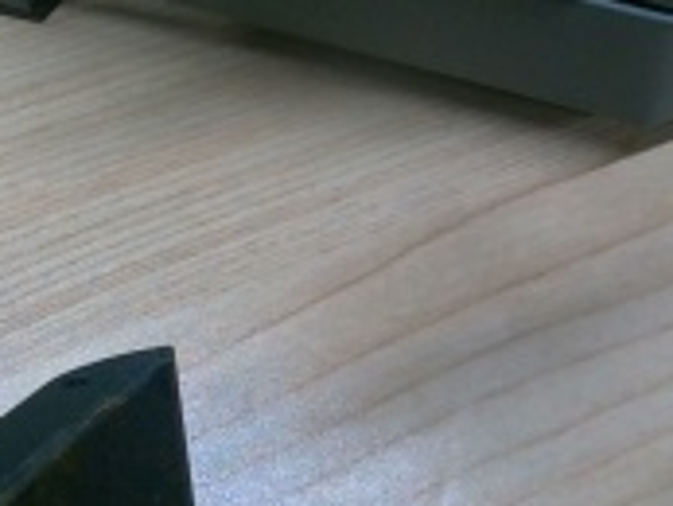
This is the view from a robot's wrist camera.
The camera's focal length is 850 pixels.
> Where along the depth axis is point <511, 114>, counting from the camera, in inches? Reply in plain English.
The distance from the camera to point <511, 114> is 7.9 in.
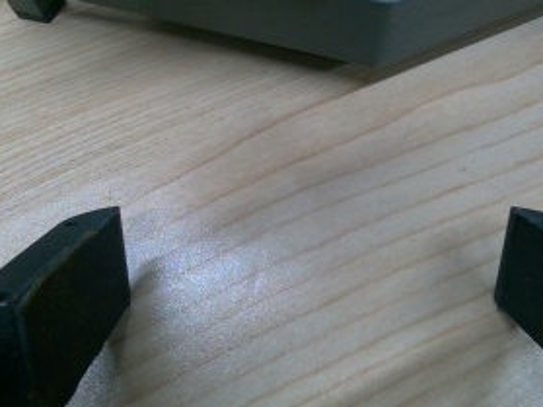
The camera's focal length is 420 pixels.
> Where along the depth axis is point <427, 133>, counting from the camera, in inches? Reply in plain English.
The distance from the camera to point <427, 133> is 6.3 in.
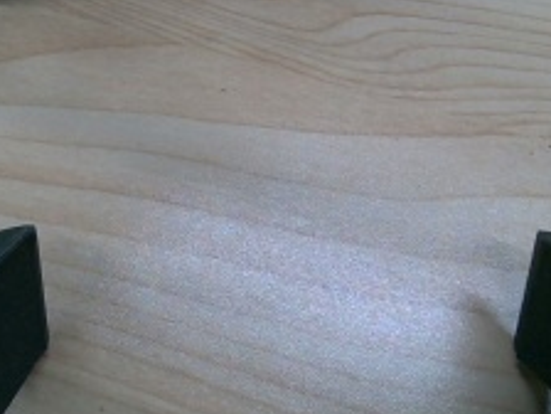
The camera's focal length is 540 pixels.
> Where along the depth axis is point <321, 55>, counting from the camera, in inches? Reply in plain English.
The distance from the camera to point <321, 55> is 4.4 in.
